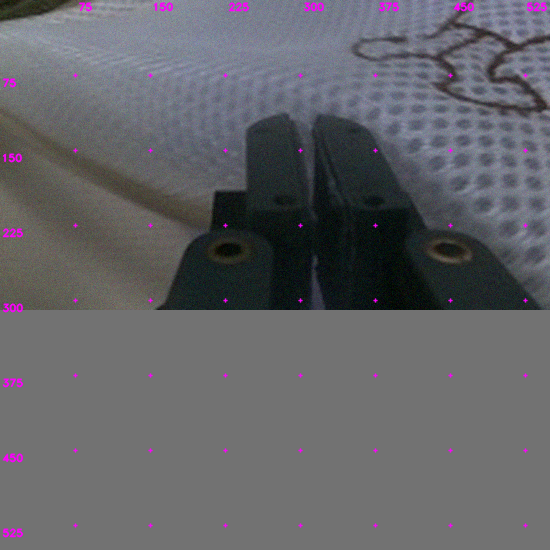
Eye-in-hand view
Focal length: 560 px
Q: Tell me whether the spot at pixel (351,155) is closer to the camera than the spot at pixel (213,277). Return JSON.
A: {"answer": false}
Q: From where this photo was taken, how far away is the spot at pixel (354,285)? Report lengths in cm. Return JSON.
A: {"answer_cm": 7.8}
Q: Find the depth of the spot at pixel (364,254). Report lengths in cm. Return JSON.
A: {"answer_cm": 7.7}
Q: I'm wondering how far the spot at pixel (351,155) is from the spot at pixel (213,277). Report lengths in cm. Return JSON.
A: {"answer_cm": 3.5}
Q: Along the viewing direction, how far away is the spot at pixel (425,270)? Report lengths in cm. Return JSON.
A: {"answer_cm": 6.7}
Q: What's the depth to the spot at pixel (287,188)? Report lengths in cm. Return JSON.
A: {"answer_cm": 8.2}
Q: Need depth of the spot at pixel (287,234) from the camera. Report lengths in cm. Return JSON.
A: {"answer_cm": 7.8}
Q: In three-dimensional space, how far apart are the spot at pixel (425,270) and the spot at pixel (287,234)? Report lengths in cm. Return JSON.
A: {"answer_cm": 2.0}
